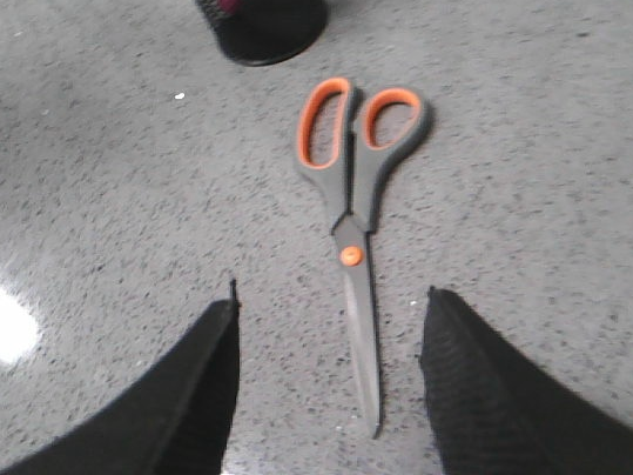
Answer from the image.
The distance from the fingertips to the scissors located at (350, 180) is 19.4 cm.
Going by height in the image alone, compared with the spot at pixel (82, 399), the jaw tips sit higher.
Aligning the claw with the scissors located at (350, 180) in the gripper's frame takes 1.1 cm right and 3.7 cm down.
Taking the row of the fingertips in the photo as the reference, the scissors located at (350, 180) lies above it.
